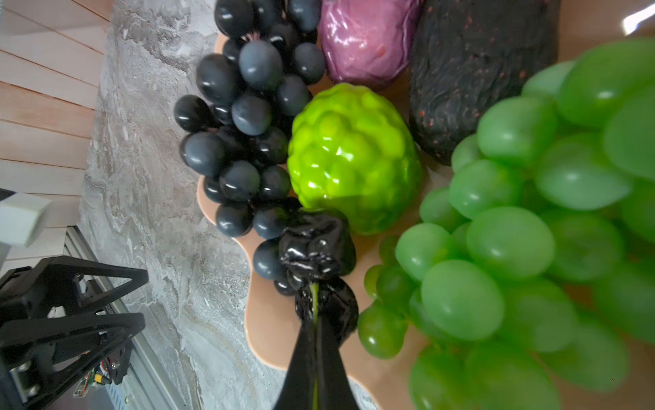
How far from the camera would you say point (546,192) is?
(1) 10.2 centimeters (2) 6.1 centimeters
(2)
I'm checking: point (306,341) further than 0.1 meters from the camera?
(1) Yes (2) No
(2)
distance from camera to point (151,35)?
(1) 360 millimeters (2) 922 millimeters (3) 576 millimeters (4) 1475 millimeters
(1)
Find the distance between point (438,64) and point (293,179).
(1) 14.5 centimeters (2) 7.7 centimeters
(2)
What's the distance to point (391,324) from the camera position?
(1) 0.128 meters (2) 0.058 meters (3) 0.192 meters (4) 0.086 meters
(4)
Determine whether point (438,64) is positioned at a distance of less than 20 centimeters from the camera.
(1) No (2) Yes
(2)
